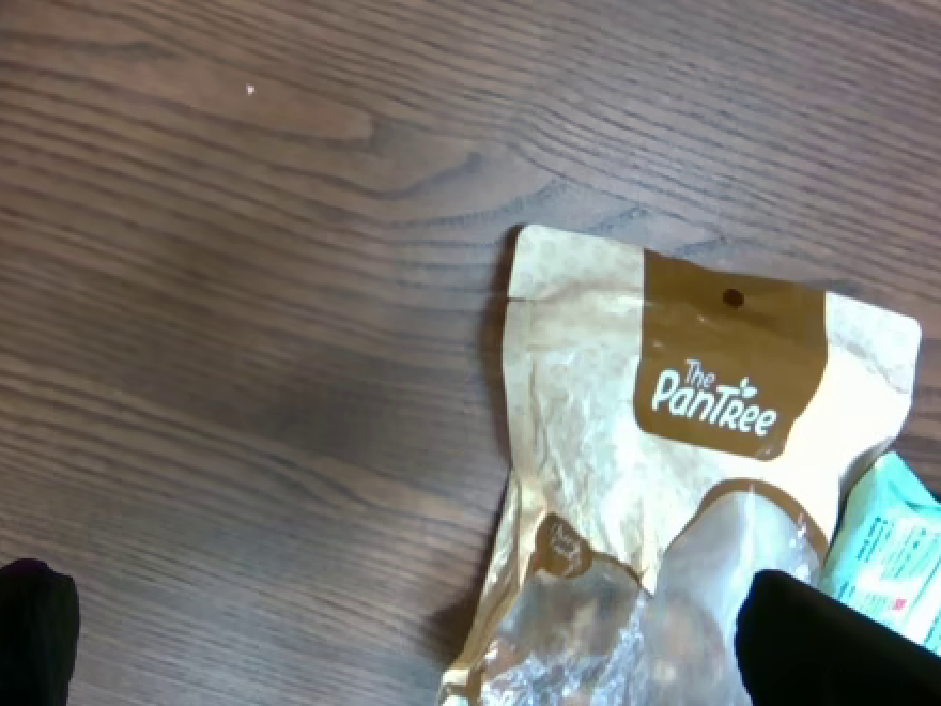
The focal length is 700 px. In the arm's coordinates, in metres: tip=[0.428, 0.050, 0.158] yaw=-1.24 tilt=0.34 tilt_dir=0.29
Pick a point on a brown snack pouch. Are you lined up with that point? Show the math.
Brown snack pouch: pixel (711, 386)
Where the gripper would land: (391, 397)
Offset right in the picture ≈ 0.106 m
Offset up in the picture ≈ 0.010 m
Picture right, in the arm's axes = (cos(yaw), sin(yaw)) = (cos(-1.24), sin(-1.24)) = (0.325, -0.946)
Picture up, in the arm's axes = (-sin(yaw), cos(yaw)) = (0.946, 0.325)
Move = offset right × picture right + offset up × picture up = 0.106 × (0.325, -0.946) + 0.010 × (0.946, 0.325) = (0.044, -0.097) m
Target = tip + move = (0.428, 0.050) + (0.044, -0.097) = (0.472, -0.047) m
Length of the move = √(0.044² + (-0.097)²) = 0.107 m
Lined up (within 0.02 m)? 0.107 ≥ 0.02, so no
